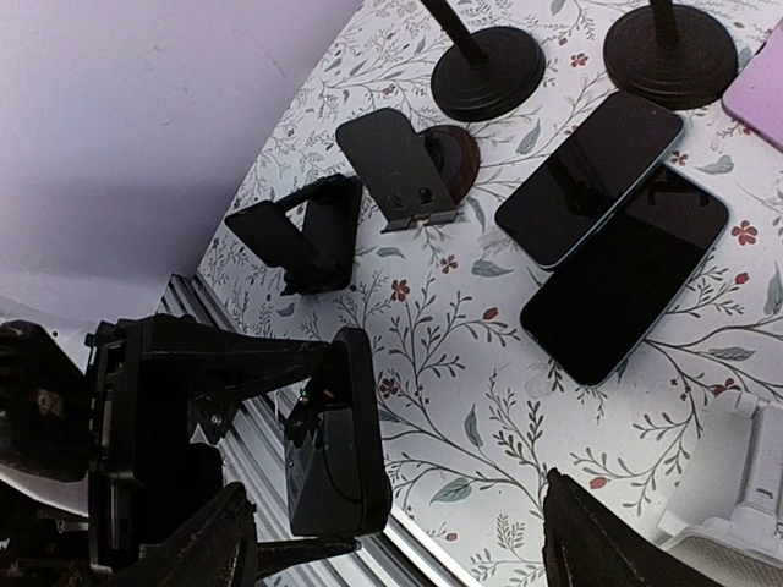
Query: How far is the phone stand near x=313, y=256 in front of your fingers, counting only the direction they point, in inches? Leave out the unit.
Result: 10.5
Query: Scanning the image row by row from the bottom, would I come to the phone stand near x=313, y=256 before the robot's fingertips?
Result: no
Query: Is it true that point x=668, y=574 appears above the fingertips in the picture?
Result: no
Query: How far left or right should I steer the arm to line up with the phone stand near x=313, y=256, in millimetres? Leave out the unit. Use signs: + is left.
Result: +67
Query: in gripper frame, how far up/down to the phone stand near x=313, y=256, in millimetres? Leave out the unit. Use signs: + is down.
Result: +34
